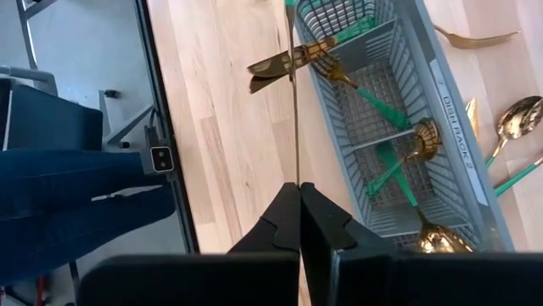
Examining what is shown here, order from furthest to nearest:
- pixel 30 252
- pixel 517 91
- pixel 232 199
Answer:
pixel 30 252 → pixel 232 199 → pixel 517 91

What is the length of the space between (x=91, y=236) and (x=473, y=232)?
1050 mm

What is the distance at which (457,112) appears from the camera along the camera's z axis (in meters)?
0.180

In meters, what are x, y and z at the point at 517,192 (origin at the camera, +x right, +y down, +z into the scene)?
(0.299, 0.048, 0.331)

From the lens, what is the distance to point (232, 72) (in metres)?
0.461

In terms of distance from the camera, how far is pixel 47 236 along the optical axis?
2.616 feet

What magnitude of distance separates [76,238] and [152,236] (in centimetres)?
68.8

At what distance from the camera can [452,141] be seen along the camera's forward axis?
0.702 feet

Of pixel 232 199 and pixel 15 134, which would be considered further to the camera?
pixel 15 134

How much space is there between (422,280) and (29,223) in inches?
39.32

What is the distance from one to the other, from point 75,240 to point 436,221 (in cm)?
100.4

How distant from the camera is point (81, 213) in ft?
2.927

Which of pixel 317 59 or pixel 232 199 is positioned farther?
pixel 232 199

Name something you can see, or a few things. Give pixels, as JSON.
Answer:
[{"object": "thin gold fork", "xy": [290, 25]}]

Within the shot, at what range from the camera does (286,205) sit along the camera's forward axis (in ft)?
0.275

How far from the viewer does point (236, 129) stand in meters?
0.463

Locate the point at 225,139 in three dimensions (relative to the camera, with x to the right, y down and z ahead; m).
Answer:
(-0.073, -0.021, 0.471)

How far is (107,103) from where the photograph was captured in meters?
1.692
